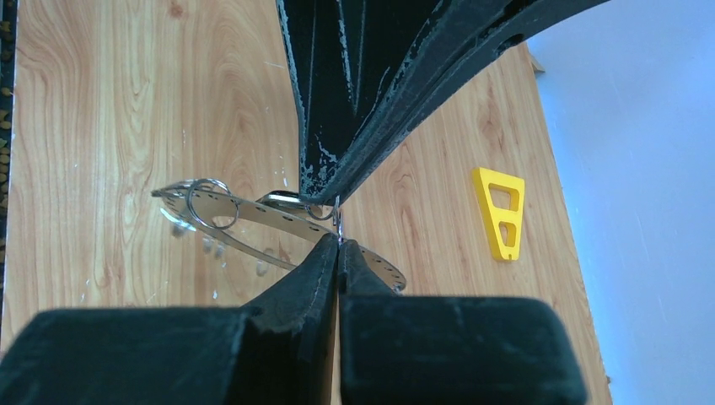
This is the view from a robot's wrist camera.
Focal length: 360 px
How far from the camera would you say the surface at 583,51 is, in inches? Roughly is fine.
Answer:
24 inches.
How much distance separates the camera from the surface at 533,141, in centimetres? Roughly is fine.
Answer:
61 centimetres.
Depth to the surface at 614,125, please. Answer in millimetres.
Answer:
564 millimetres.
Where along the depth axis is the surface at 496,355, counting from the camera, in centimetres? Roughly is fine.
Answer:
3 centimetres.
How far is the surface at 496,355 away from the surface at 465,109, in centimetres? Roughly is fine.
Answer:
55 centimetres.
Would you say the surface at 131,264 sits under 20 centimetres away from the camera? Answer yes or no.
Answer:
No.
